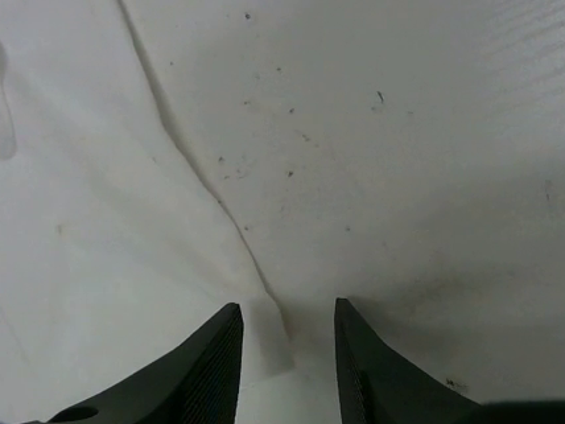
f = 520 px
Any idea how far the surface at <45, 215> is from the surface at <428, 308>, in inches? 7.0in
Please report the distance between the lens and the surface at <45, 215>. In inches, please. 9.2in
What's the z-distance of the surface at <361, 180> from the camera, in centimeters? 14.0cm
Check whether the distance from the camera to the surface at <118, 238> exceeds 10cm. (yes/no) yes
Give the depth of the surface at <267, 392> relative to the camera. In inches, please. 6.8in
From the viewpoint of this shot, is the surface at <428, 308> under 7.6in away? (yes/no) yes
